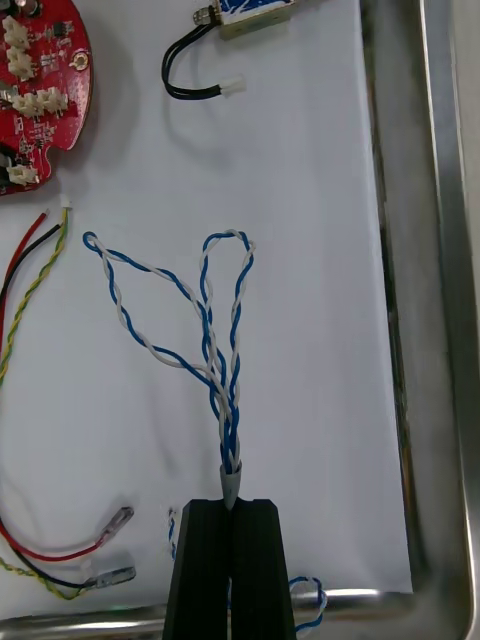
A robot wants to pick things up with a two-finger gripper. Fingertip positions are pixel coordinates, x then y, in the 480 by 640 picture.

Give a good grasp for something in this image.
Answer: [[173, 134], [202, 57]]

